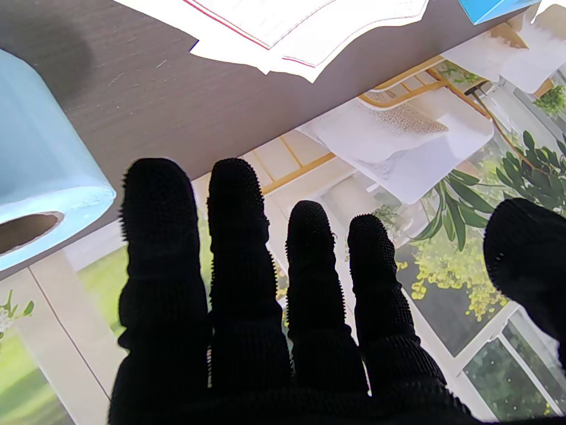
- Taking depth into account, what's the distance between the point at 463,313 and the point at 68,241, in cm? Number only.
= 55
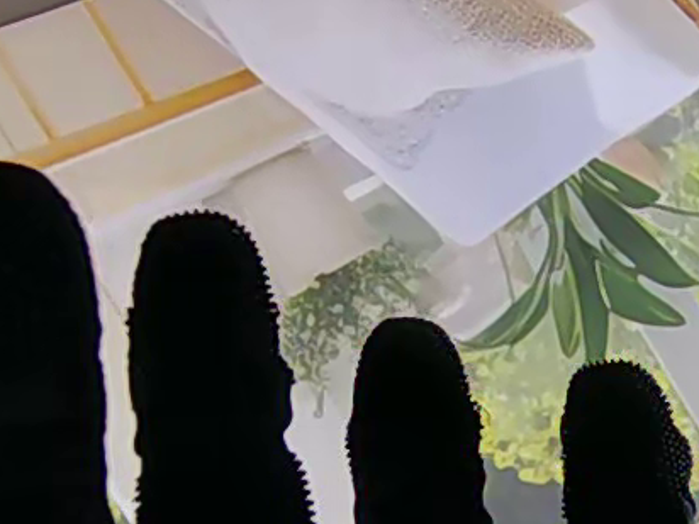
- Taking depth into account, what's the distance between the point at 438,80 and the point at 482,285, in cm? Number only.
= 13
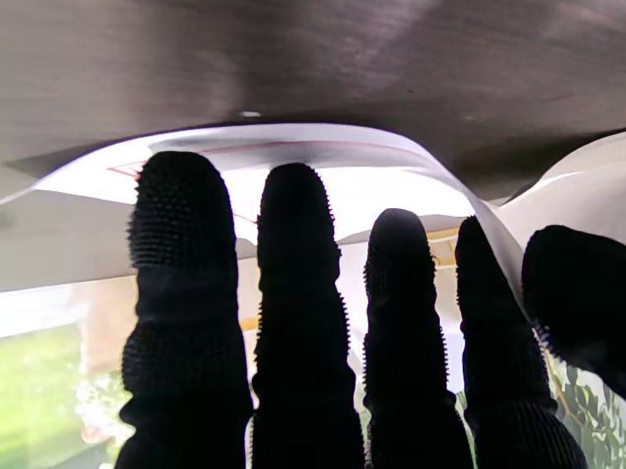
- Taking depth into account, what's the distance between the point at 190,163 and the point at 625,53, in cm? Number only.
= 8
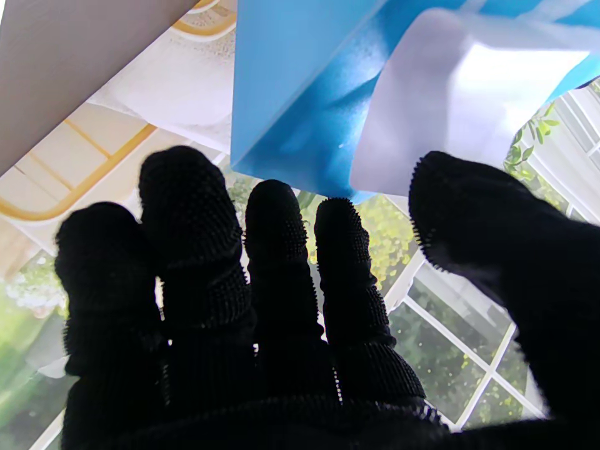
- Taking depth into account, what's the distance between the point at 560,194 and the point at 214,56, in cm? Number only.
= 55
